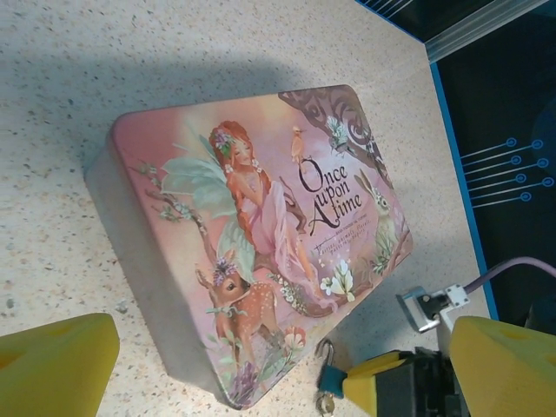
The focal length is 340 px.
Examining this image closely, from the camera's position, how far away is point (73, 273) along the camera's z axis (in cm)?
22.3

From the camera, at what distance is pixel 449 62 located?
2.463 ft

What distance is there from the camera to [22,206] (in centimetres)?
21.3

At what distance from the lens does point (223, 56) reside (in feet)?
1.143

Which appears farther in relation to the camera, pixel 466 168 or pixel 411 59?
pixel 466 168

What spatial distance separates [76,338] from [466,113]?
82.6 centimetres

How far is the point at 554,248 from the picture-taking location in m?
0.614

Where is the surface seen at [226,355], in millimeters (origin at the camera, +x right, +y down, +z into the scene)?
(-29, 83, 189)

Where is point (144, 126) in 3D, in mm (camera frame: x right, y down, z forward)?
(-73, -45, 185)

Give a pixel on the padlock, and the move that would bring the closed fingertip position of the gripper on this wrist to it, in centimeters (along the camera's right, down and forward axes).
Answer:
(330, 378), offset (5.1, 13.6, 24.3)

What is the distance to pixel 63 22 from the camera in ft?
0.832

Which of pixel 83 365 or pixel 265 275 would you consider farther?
pixel 265 275

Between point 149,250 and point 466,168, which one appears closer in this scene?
point 149,250

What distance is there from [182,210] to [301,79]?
0.296 m

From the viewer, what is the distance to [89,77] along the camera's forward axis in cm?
25.6

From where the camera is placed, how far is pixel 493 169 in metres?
0.687

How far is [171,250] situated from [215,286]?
0.108 ft

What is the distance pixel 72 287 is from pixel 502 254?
29.37 inches
